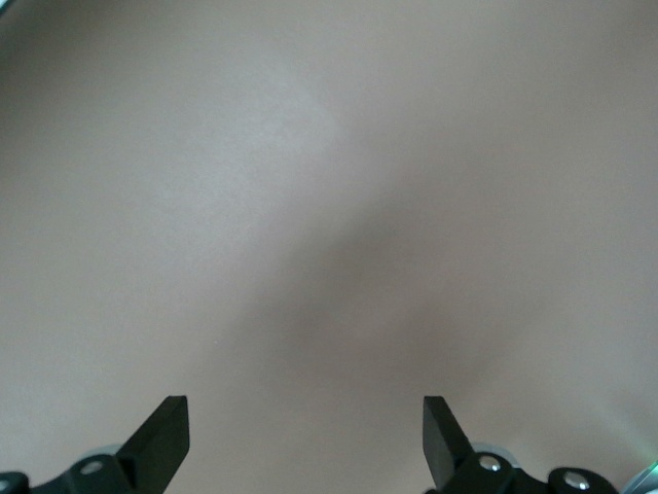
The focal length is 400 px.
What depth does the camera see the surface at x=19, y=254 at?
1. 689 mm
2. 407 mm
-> 2
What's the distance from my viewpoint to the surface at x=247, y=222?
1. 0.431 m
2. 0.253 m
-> 1
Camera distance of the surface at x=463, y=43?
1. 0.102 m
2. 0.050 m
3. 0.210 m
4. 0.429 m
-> 4
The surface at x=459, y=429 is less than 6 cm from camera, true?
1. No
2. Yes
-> 1
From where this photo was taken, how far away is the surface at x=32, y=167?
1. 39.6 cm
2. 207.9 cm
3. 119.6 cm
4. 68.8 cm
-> 1
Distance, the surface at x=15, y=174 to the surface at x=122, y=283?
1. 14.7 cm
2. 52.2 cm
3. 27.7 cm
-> 1
